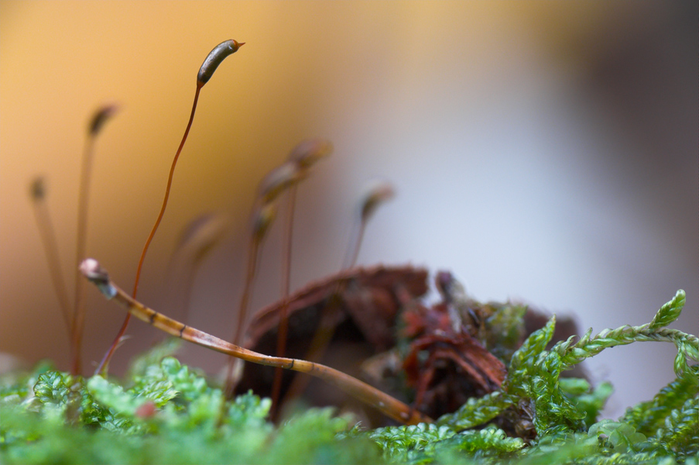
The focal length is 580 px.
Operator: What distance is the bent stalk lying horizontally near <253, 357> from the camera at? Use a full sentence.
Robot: In camera coordinates, the bent stalk lying horizontally near <253, 357> has a depth of 24 millimeters.
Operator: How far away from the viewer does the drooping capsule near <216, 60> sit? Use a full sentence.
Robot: In this image, the depth of the drooping capsule near <216, 60> is roughly 24 millimeters.
